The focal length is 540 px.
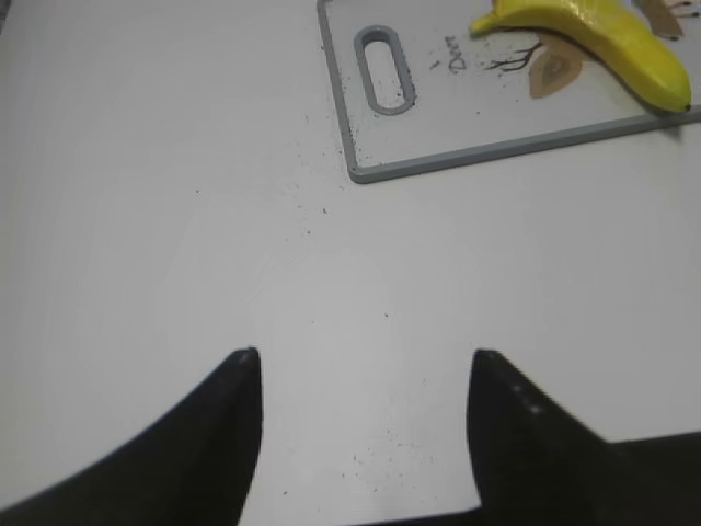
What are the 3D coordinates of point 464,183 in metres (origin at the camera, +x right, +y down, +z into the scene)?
(0.086, -0.048, 0.414)

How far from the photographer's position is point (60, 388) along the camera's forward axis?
360 millimetres

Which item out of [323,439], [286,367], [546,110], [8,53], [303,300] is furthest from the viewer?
[8,53]

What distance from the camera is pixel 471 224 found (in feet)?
1.295

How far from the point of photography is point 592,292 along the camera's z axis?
360 mm

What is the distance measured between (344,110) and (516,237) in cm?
17.9

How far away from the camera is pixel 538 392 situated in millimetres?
97

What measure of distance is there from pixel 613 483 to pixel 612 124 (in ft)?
1.336

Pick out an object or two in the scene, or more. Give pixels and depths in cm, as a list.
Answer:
- cutting board (460,153): 41.8 cm

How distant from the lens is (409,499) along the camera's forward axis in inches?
12.13

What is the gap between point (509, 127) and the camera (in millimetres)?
428

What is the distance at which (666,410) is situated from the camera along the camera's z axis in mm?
319

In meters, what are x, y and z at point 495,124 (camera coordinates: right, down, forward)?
(0.113, -0.098, 0.431)

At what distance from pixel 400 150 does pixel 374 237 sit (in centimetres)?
7.9

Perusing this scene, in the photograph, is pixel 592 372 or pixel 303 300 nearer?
pixel 592 372

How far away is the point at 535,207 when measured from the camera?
39.7cm

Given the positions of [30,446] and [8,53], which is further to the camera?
[8,53]

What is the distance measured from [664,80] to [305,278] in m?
0.301
